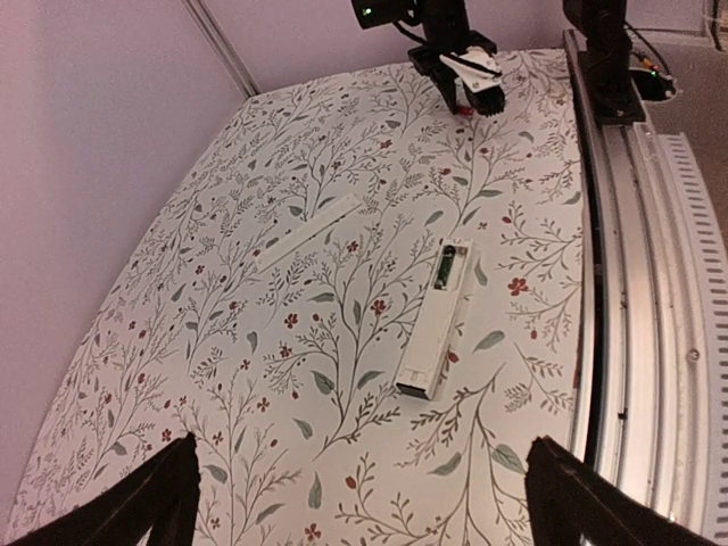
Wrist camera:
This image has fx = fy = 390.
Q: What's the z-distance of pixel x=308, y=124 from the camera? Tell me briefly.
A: The camera is separated from pixel x=308, y=124 by 64.0 centimetres.
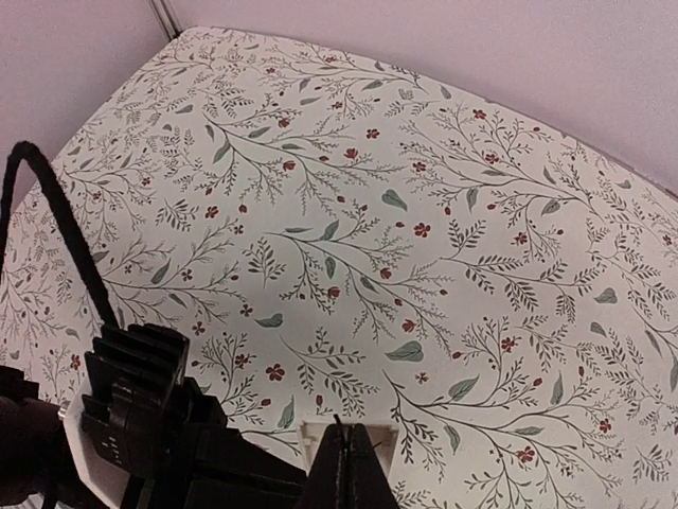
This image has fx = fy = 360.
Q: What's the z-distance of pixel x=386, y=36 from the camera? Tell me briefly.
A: The camera is separated from pixel x=386, y=36 by 45.5 centimetres.
